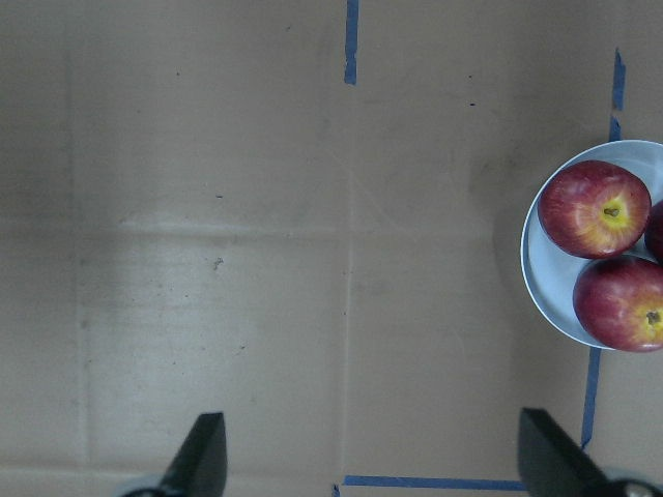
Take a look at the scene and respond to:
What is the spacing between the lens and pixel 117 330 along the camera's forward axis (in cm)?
44.4

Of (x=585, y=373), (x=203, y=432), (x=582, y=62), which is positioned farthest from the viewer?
(x=585, y=373)

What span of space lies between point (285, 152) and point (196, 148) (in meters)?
0.079

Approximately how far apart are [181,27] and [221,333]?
27.4 centimetres

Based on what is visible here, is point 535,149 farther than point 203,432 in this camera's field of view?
Yes

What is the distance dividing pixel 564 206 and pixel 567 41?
155 millimetres

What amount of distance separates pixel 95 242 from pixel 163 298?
0.079 m

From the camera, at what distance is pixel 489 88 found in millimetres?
418

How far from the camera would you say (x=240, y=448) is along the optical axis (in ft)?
1.495

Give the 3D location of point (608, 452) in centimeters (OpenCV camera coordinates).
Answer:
(25.8, 19.8, 45.4)

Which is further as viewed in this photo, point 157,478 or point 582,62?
point 157,478

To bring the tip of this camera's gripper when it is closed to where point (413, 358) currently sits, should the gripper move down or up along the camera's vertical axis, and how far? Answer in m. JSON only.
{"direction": "down", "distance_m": 0.045}

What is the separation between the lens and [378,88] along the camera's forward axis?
16.48 inches

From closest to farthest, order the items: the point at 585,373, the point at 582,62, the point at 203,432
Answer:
the point at 203,432 < the point at 582,62 < the point at 585,373

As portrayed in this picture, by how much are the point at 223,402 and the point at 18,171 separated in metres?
0.281

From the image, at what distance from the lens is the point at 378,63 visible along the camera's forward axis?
1.366ft

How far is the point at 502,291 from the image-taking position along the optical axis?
1.434 ft

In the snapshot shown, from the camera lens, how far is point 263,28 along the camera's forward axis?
16.30 inches

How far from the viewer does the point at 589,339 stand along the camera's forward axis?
42.5 cm

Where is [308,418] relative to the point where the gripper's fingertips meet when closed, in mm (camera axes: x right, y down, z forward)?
(-39, 104, 292)

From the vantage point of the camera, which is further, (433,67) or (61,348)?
(61,348)

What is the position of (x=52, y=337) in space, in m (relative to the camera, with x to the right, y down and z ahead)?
(-0.266, 0.086, 0.445)

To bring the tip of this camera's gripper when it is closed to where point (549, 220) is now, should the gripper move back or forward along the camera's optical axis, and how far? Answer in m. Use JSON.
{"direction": "forward", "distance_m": 0.222}

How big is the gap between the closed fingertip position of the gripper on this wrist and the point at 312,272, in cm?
28.1

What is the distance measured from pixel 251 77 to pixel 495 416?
38.3 centimetres

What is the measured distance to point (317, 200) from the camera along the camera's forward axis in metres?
0.430

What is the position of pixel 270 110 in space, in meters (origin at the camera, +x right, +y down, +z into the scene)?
(-0.059, -0.119, 0.422)
